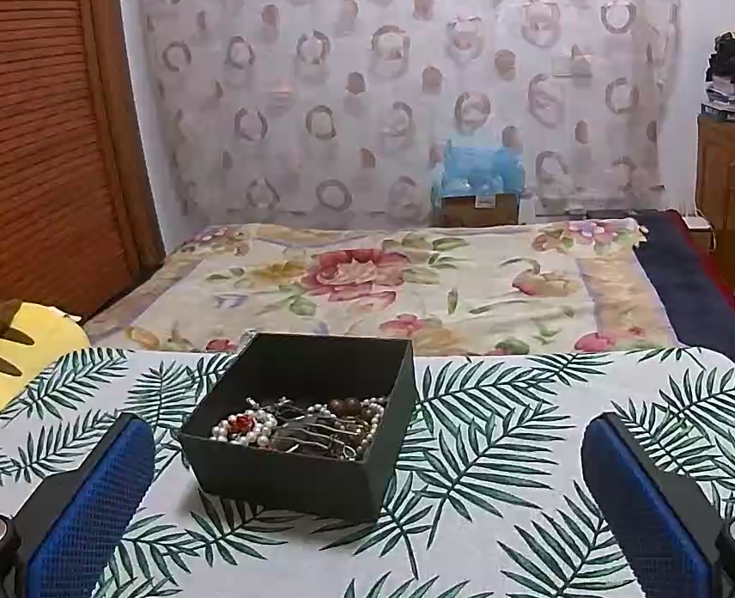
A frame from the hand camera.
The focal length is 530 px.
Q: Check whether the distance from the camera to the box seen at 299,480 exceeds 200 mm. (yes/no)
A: Yes.
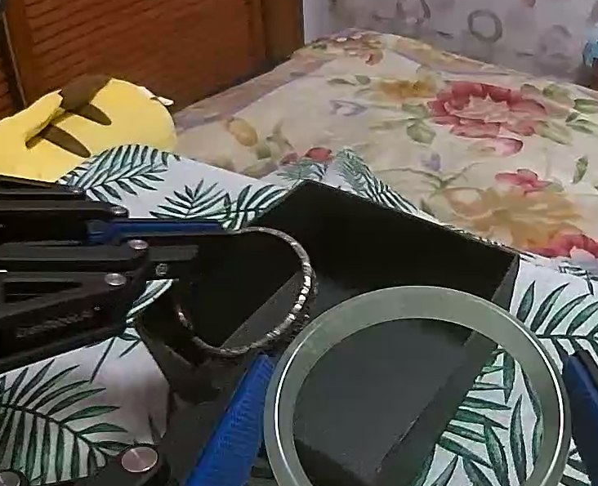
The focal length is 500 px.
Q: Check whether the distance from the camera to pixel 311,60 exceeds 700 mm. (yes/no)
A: Yes.
